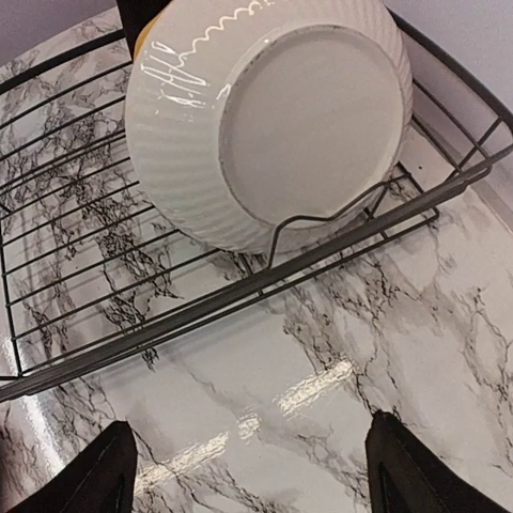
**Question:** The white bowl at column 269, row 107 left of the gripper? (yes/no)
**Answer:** No

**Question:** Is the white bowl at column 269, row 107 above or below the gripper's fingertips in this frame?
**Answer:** In the frame, the white bowl at column 269, row 107 is above the gripper's fingertips.

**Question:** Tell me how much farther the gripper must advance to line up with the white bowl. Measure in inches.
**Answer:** About 4.9 in.

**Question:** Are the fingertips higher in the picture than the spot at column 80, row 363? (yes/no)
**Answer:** No.

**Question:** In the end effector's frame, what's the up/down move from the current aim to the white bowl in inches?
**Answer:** That's 3.0 in up, gripper frame.

